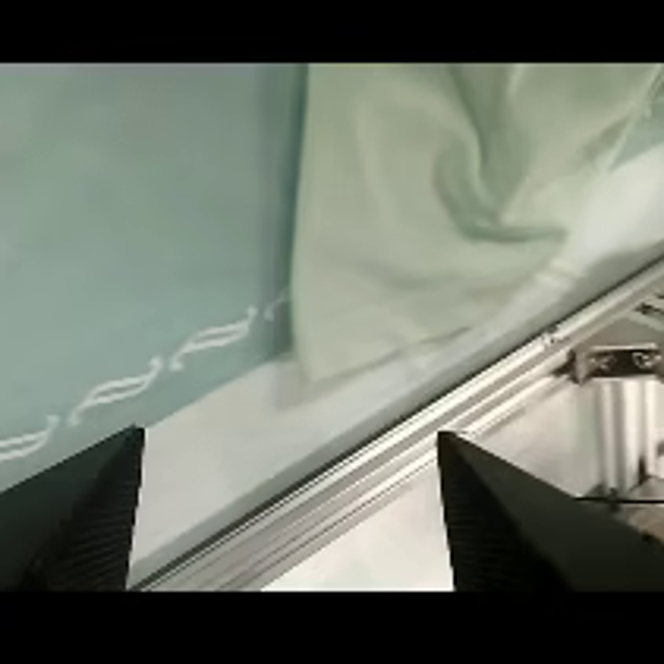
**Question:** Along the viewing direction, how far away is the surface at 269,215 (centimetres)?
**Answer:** 25

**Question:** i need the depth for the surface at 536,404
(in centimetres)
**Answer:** 35

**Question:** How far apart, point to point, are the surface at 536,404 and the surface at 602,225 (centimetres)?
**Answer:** 8

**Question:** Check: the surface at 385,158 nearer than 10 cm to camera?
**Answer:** No

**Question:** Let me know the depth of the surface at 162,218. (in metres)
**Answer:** 0.23

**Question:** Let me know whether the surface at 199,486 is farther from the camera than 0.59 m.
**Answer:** No

